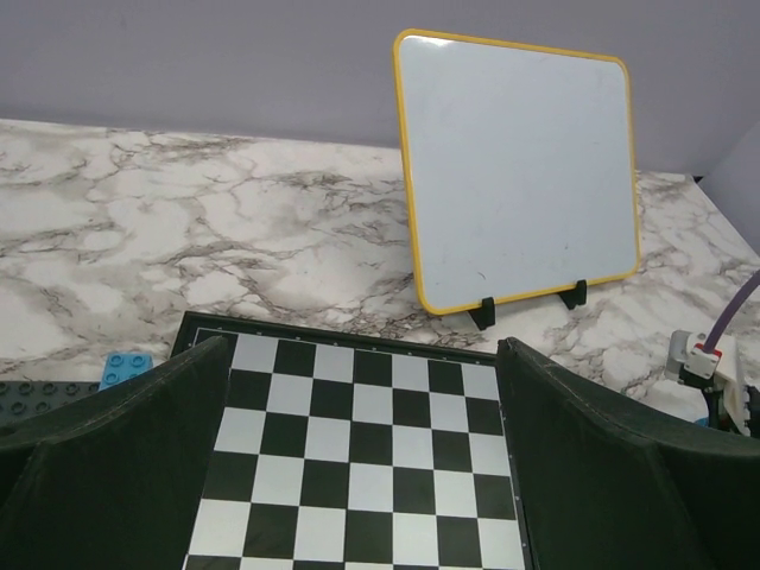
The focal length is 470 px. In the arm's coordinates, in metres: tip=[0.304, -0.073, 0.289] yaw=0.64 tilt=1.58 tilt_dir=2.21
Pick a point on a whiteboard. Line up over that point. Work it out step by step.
Whiteboard: pixel (518, 133)
Going straight down, the gripper lands at: (290, 534)
Error right in the picture ≈ 0.188 m
Error up in the picture ≈ 0.380 m
Picture right, in the arm's axes = (cos(yaw), sin(yaw)) = (cos(0.64), sin(0.64)) = (0.802, 0.597)
Picture up, in the arm's axes = (-sin(yaw), cos(yaw)) = (-0.597, 0.802)
Move = error right × picture right + error up × picture up = 0.188 × (0.802, 0.597) + 0.380 × (-0.597, 0.802) = (-0.076, 0.417) m
New position = tip + move = (0.304, -0.073) + (-0.076, 0.417) = (0.228, 0.344) m
Length of the move = √((-0.076)² + 0.417²) = 0.424 m
Lined up before moving (within 0.02 m)? 0.424 ≥ 0.02, so no
